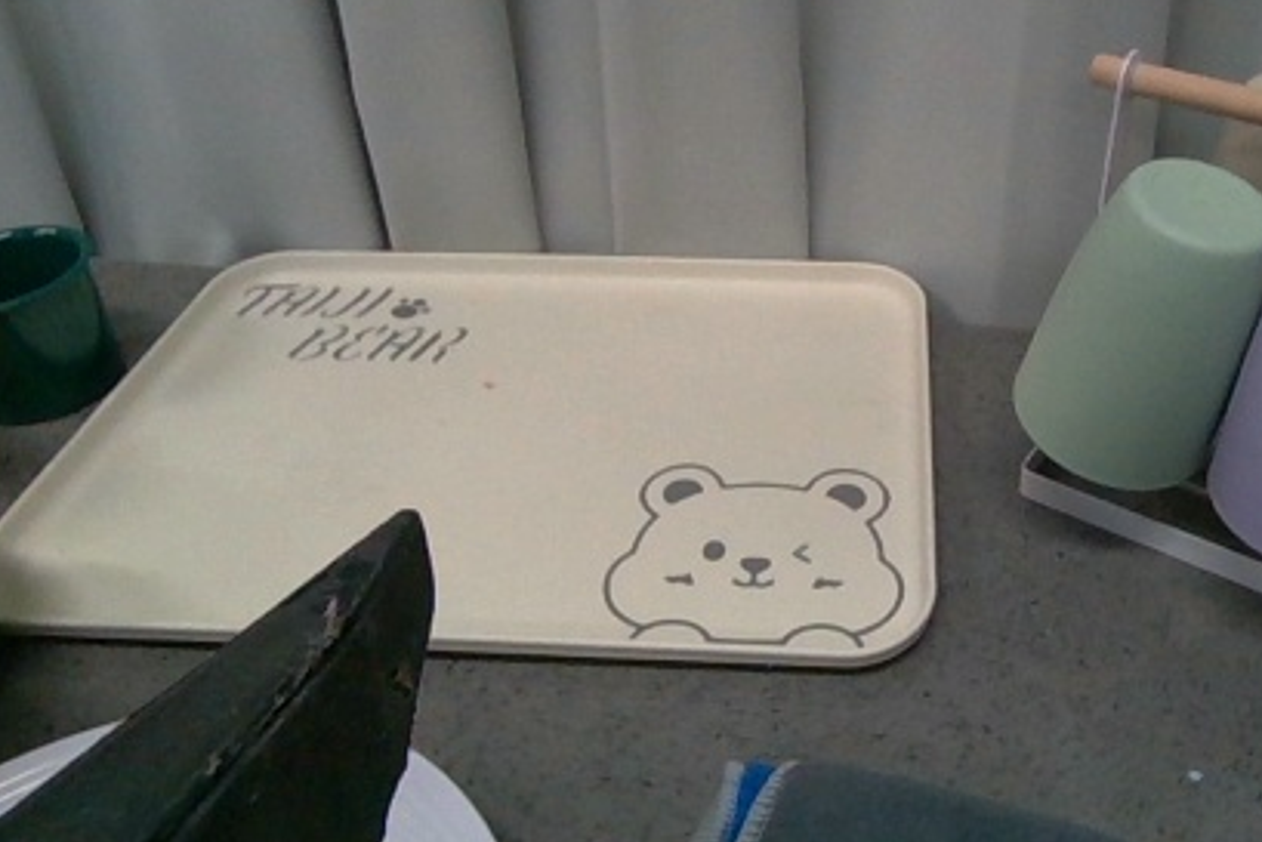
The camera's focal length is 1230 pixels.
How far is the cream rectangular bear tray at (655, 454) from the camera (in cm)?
54.0
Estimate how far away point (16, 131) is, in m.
0.66
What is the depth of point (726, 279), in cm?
66.2
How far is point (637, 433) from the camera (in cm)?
55.5
